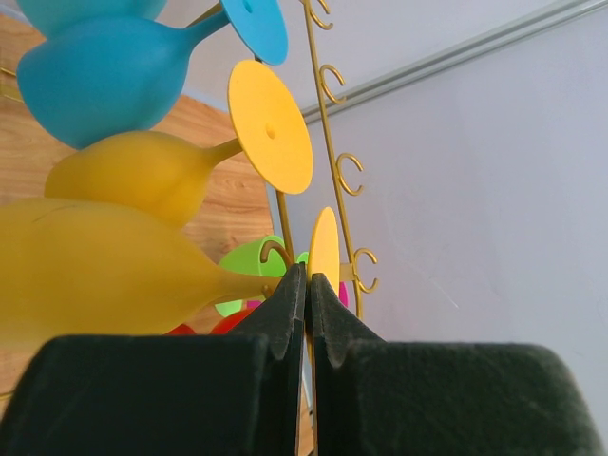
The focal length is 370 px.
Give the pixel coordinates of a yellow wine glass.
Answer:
(86, 267)

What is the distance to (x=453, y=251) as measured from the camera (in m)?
0.718

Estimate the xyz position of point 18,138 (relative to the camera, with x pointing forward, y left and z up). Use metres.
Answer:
(0.399, 0.317, 0.101)

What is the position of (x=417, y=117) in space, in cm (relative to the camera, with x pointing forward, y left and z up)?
(74.9, -21.8, 23.1)

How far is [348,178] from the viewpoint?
0.817 metres

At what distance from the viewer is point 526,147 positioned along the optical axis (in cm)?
66.1

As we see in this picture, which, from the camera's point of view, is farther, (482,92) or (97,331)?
(482,92)

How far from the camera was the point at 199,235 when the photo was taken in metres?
0.610

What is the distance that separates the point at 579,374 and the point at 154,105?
749 mm

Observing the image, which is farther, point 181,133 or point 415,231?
point 415,231

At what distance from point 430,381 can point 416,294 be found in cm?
75.4

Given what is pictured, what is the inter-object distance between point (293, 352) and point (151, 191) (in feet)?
0.568

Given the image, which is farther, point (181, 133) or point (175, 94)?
point (181, 133)

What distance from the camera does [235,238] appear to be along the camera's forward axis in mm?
690

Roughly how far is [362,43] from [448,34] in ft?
0.541

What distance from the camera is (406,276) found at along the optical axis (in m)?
0.760

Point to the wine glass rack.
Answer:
(328, 142)

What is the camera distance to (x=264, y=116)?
7.61 inches

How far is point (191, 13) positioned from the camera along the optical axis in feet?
1.590
